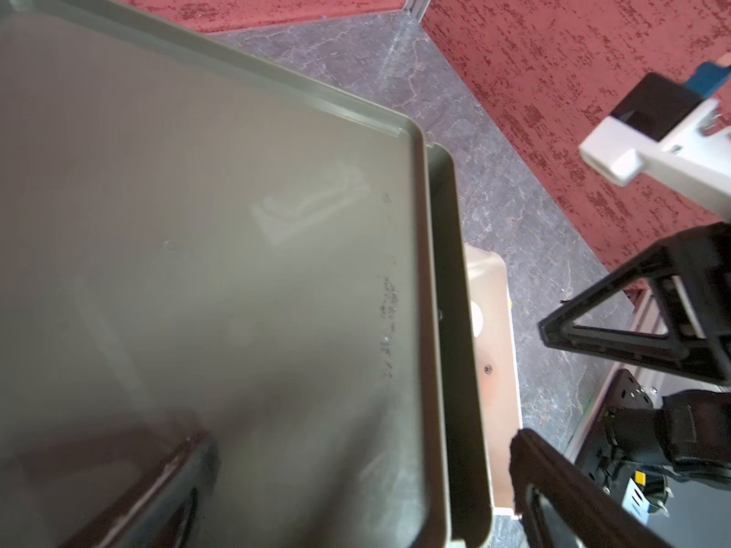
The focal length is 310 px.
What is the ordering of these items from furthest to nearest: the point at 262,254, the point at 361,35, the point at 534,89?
the point at 534,89, the point at 361,35, the point at 262,254

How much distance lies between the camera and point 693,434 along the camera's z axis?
1.099ft

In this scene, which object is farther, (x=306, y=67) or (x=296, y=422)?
(x=306, y=67)

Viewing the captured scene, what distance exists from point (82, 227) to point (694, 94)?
27.4 cm

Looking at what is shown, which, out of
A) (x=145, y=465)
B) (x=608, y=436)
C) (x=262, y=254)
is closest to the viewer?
(x=145, y=465)

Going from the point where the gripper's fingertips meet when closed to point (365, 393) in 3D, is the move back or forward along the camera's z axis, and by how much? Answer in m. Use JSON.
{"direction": "forward", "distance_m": 0.024}

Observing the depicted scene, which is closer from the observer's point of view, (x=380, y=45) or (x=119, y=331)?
(x=119, y=331)

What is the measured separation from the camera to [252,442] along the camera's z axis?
0.101 m

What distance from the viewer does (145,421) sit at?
3.64 inches

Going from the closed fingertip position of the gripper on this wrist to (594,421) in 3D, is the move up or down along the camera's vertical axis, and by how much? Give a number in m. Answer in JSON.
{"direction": "down", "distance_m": 0.146}

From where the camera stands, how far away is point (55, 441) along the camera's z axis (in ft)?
0.272

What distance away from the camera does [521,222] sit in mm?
538

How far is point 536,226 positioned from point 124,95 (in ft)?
1.913

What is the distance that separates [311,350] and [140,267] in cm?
6.6

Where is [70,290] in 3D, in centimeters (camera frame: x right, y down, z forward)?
(-9.3, 0.5, 9.6)

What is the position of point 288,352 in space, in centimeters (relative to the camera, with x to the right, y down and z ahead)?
(-2.9, 2.8, 11.5)

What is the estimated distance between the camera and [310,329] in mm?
121

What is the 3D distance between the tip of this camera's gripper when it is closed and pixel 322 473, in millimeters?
22

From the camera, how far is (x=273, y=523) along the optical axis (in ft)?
0.314

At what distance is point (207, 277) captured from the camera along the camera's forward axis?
0.372 feet

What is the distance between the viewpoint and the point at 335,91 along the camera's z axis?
16.8 centimetres

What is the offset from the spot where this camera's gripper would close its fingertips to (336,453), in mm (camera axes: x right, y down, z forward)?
(-9, 10, 14)

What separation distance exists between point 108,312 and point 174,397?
34mm

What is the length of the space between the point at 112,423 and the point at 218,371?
30mm

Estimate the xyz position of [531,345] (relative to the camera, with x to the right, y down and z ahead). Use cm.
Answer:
(24.1, 9.7, 45.0)

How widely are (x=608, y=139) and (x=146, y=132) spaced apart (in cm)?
23.5

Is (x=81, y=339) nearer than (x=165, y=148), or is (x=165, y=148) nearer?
(x=81, y=339)
